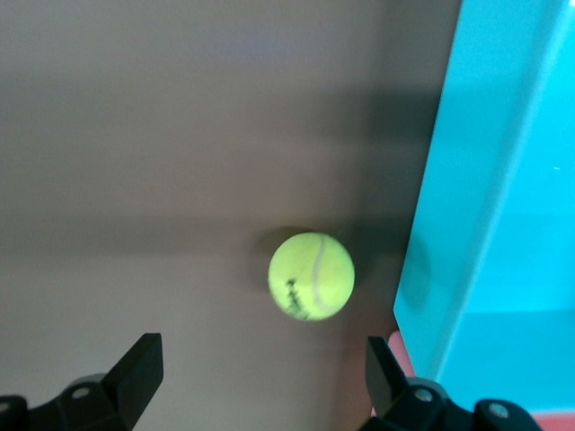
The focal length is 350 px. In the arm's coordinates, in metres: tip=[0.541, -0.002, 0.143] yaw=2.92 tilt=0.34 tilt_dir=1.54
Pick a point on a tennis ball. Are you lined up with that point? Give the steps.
Tennis ball: at (312, 275)
Going straight down, the gripper lands at: (263, 216)
Offset right in the picture ~ 0.033 m
Offset up in the picture ~ -0.021 m
Picture right, in the arm's axes = (cos(yaw), sin(yaw)) = (cos(2.92), sin(2.92)) = (-0.976, 0.220)
Picture up, in the arm's axes = (-sin(yaw), cos(yaw)) = (-0.220, -0.976)
Move = offset right * picture right + offset up * picture up = 0.033 * (-0.976, 0.220) + (-0.021) * (-0.220, -0.976) = (-0.028, 0.028) m
Target = tip + move = (0.541, -0.002) + (-0.028, 0.028) = (0.513, 0.026) m
Length of the move = sqrt((-0.028)**2 + 0.028**2) = 0.040 m
Lined up (within 0.02 m)? 0.040 >= 0.02, so no
